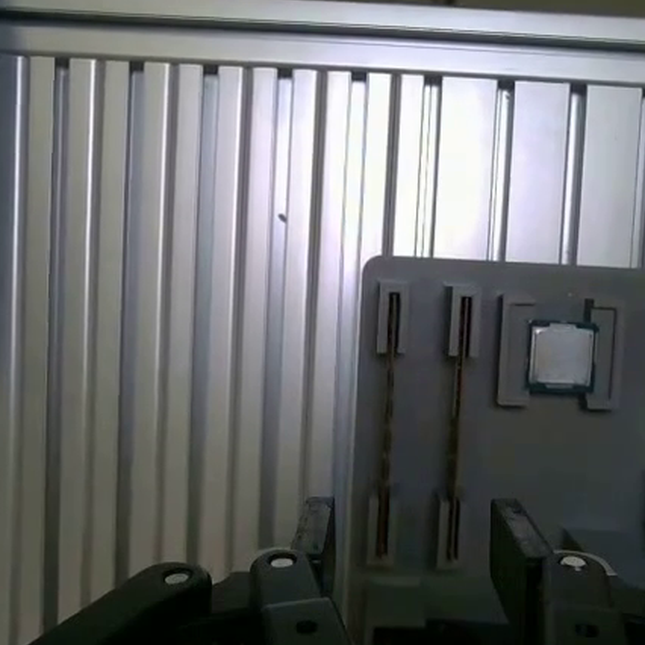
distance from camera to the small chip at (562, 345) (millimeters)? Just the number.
307
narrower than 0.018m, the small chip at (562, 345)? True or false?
false
